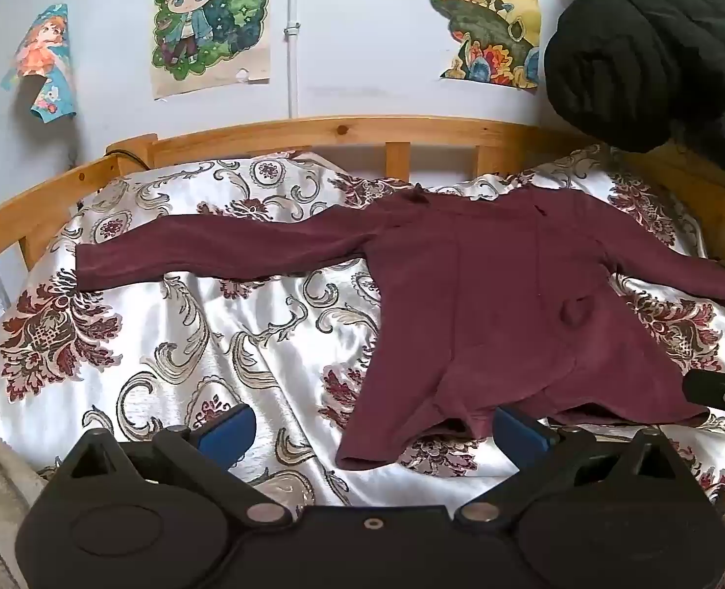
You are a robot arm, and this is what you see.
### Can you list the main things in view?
Maroon long-sleeved top, patterned bedspread, wooden rail, wall pictures, puffy black item, black gripper

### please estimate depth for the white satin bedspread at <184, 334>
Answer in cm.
35.8 centimeters

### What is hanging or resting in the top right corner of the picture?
A puffy black item, possibly a jacket

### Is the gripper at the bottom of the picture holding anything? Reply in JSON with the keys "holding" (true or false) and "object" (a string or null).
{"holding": false, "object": null}

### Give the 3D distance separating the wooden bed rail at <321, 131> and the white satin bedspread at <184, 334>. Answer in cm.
49.7 centimeters

